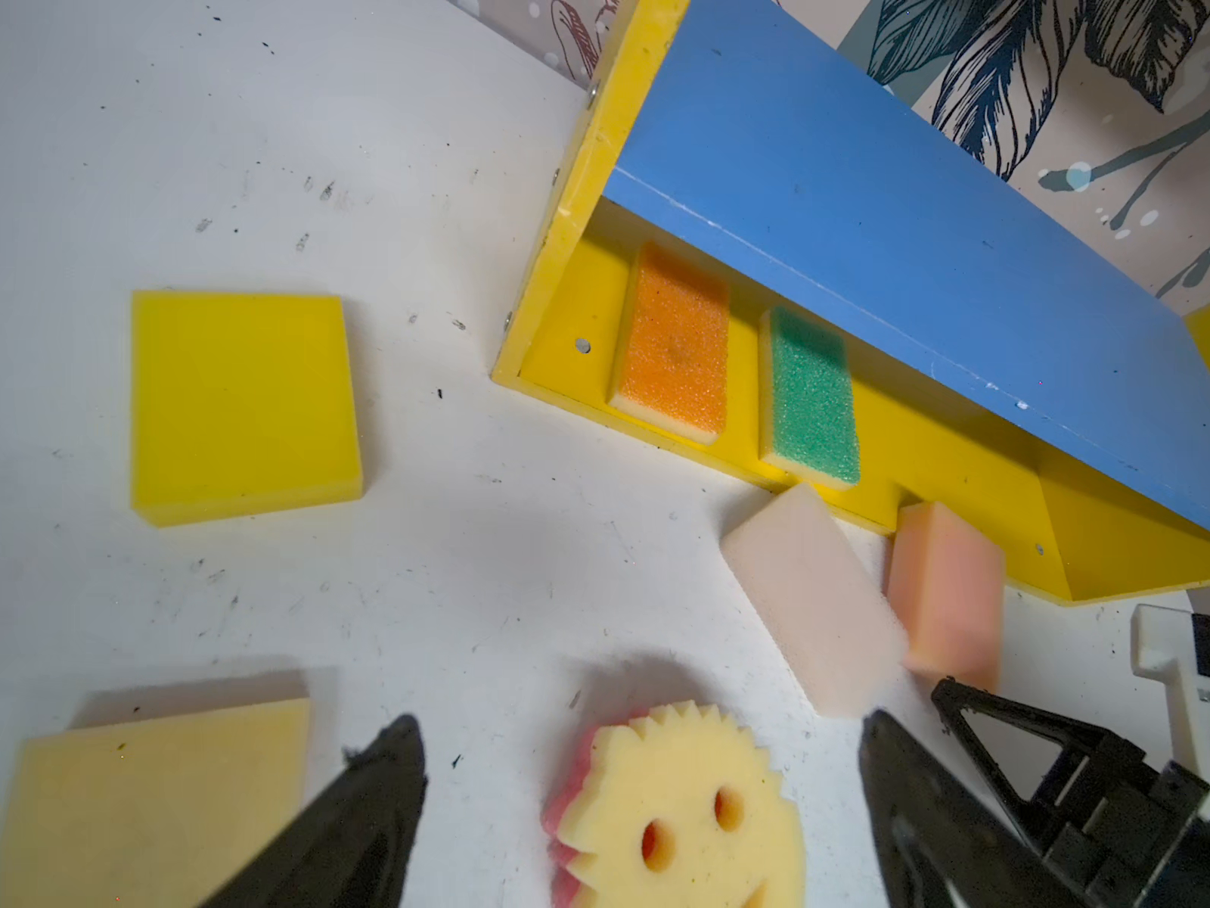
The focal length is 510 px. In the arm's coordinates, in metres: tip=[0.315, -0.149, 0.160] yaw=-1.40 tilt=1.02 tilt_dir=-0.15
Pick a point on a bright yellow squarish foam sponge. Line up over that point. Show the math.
Bright yellow squarish foam sponge: at (243, 406)
Going straight down, the gripper lands at: (470, 734)
Offset right in the picture ≈ -0.106 m
Offset up in the picture ≈ 0.107 m
Picture right, in the arm's axes = (cos(yaw), sin(yaw)) = (cos(-1.40), sin(-1.40)) = (0.170, -0.985)
Picture up, in the arm's axes = (-sin(yaw), cos(yaw)) = (0.985, 0.170)
Move = offset right · picture right + offset up · picture up = -0.106 · (0.170, -0.985) + 0.107 · (0.985, 0.170) = (0.087, 0.123) m
New position = tip + move = (0.315, -0.149) + (0.087, 0.123) = (0.402, -0.026) m
Distance to move = √(0.087² + 0.123²) = 0.151 m
Already lined up (within 0.02 m)? 0.151 ≥ 0.02, so no
